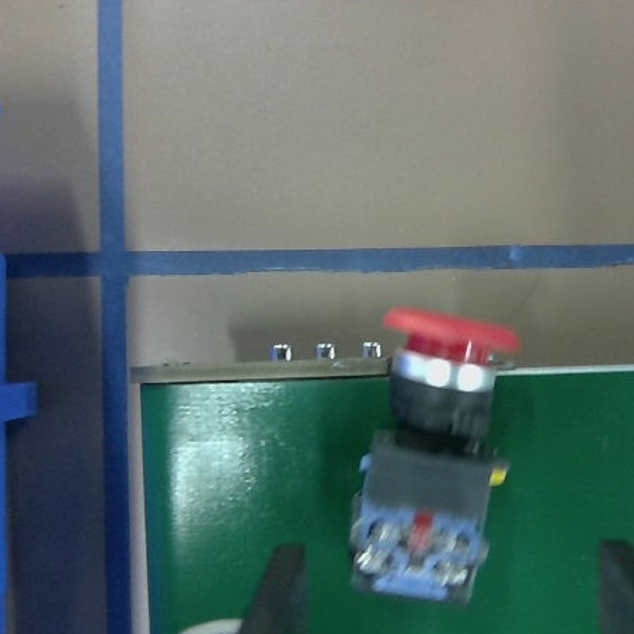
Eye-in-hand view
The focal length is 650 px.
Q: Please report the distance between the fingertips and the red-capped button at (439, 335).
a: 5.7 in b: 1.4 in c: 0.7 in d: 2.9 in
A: d
